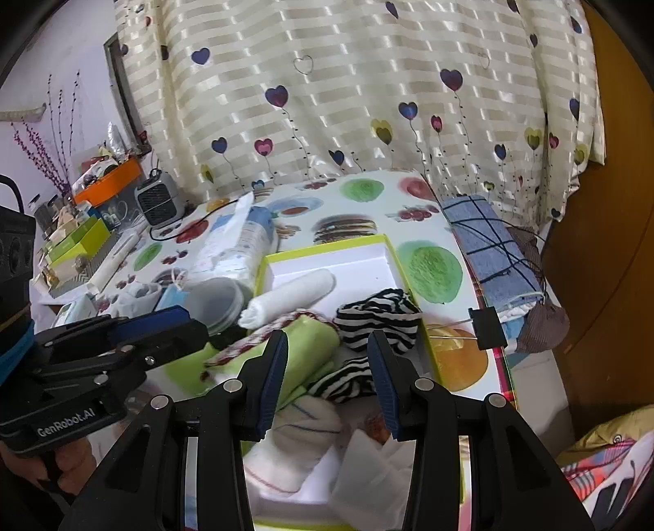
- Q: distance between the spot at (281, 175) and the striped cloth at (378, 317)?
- 568 mm
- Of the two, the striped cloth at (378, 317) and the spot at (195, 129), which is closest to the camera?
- the striped cloth at (378, 317)
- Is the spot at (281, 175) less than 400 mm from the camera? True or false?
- false
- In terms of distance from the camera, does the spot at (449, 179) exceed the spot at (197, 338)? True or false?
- true
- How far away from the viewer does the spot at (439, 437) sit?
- 53 mm
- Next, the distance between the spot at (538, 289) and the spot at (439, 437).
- 575 mm
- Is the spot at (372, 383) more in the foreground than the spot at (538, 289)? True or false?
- true
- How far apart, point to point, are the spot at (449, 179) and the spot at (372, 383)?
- 664 mm
